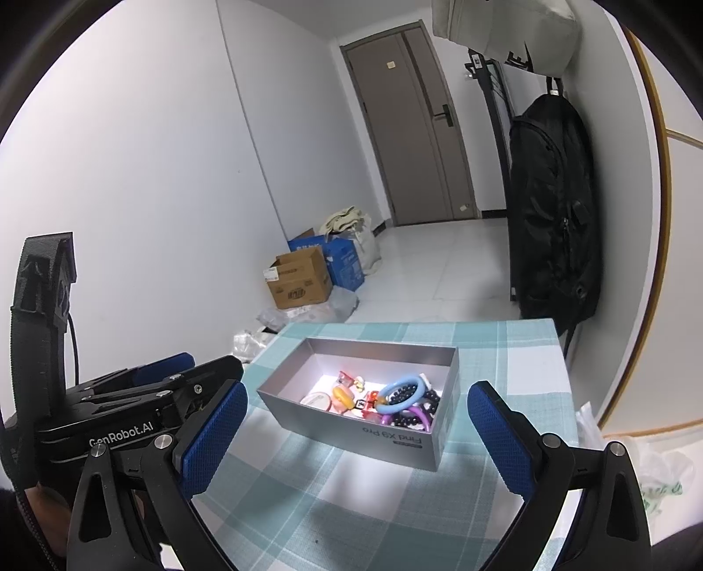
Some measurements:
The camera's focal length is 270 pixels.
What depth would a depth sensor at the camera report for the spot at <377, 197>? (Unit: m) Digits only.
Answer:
2.46
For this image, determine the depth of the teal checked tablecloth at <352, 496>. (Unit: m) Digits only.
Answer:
0.19
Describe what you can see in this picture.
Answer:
An open gripper with blue pads faces a checked cloth-covered table with a grey box of small colourful items on it, with cardboard boxes, bags, a black bag hanging up and a closed door in the room behind.
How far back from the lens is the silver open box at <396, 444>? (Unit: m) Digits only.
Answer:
0.18
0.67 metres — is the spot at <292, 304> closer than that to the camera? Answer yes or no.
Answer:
no
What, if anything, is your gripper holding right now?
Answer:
My gripper is open and isn't holding anything.
